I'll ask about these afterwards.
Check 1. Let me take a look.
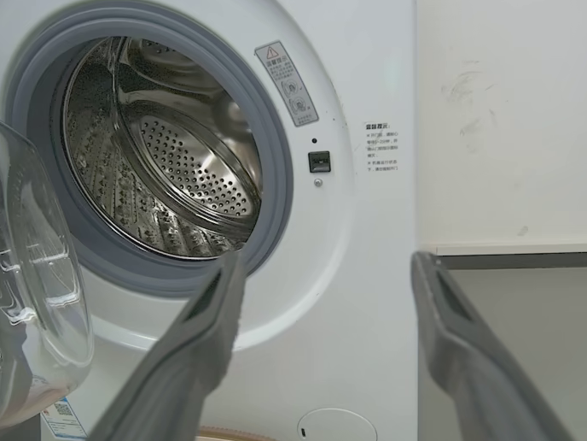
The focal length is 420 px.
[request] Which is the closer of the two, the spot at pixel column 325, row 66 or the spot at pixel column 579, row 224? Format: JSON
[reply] {"estimate": "spot at pixel column 325, row 66"}
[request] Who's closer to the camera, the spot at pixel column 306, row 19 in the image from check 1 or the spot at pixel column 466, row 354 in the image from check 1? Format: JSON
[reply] {"estimate": "spot at pixel column 466, row 354 in the image from check 1"}
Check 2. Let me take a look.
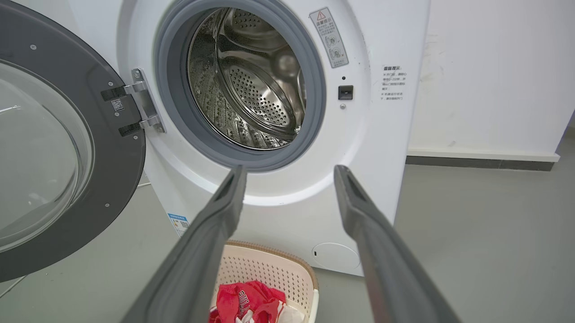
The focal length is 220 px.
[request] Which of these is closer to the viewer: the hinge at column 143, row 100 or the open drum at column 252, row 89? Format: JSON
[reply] {"estimate": "hinge"}
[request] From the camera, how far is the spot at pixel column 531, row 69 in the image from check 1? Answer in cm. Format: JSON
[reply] {"estimate_cm": 87.5}
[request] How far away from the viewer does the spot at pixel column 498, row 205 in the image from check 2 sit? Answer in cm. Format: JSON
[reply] {"estimate_cm": 72.3}
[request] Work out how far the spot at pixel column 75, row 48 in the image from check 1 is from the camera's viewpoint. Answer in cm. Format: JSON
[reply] {"estimate_cm": 46.9}
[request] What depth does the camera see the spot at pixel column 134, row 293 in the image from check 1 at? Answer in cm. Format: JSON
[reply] {"estimate_cm": 56.7}
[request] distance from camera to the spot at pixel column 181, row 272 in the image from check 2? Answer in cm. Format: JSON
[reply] {"estimate_cm": 6.2}
